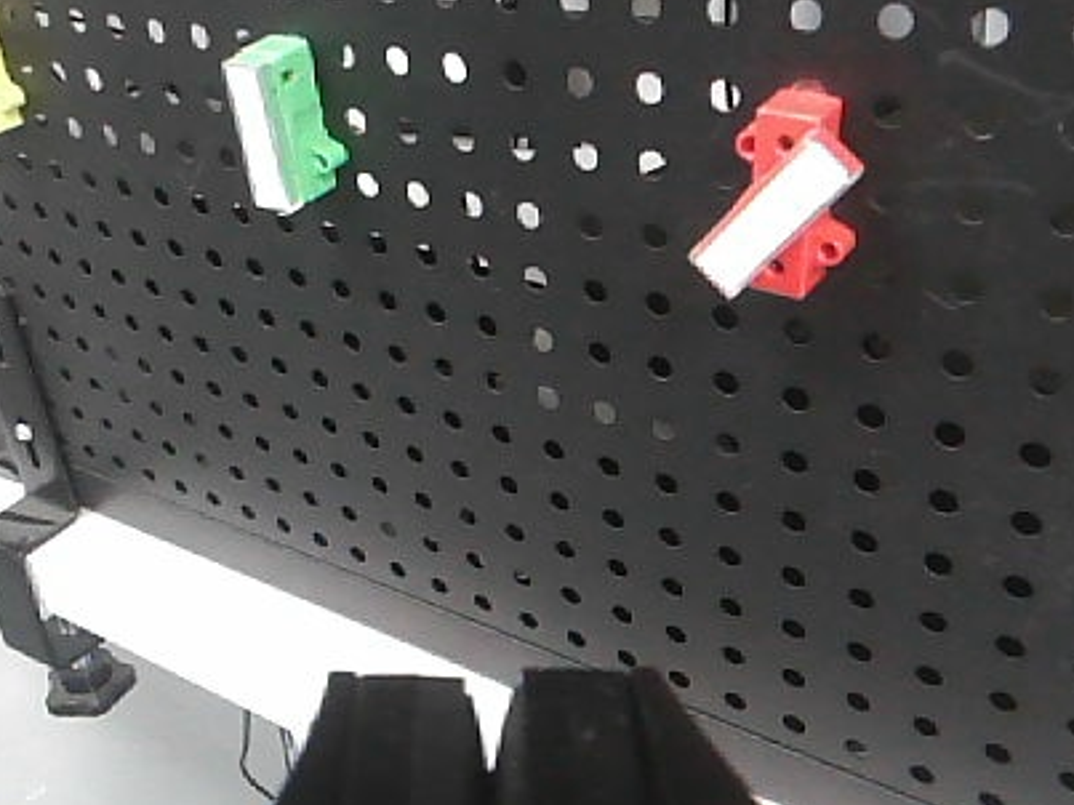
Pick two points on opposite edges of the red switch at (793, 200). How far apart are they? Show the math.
Real span ≈ 3.9 cm
Endpoints: (758, 287), (835, 96)
Apparent span = sqrt((835 - 758)^2 + (287 - 96)^2) = 206 px
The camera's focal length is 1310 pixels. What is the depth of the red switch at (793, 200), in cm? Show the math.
Depth = focal length * real span / apparent span = 1310 * 3.9 / 206 = 24.8 cm
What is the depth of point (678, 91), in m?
0.259
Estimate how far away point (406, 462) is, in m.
0.364
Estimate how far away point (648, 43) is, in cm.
25.8
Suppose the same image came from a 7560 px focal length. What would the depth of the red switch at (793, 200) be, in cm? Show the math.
Depth = focal length * real span / apparent span = 7560 * 3.9 / 206 = 143.1 cm
